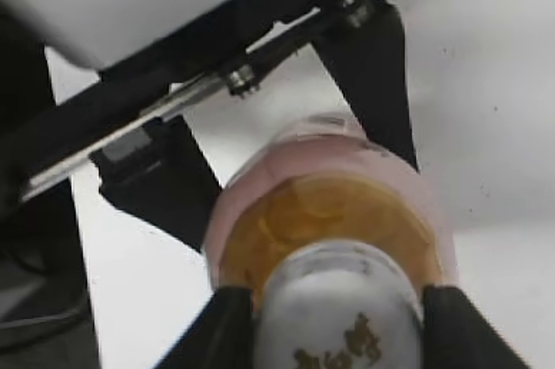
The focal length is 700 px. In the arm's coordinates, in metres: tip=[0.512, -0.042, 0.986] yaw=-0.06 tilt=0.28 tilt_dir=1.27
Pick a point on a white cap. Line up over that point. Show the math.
White cap: pixel (335, 356)
Spot straight below the gripper: (340, 341)
Gap right in the image: about -0.002 m
Gap up in the image: about 0.001 m
Image right, in the arm's axes = (cos(yaw), sin(yaw)) = (cos(-0.06), sin(-0.06)) = (0.998, -0.060)
Image up, in the arm's axes = (-sin(yaw), cos(yaw)) = (0.060, 0.998)
Move = gap right * image right + gap up * image up = -0.002 * (0.998, -0.060) + 0.001 * (0.060, 0.998) = (-0.002, 0.001) m
New position = tip + move = (0.512, -0.042) + (-0.002, 0.001) = (0.510, -0.041) m
Length of the move = sqrt((-0.002)^2 + 0.001^2) = 0.002 m
Lined up before the move (within 0.02 m)? 0.002 < 0.02, so yes
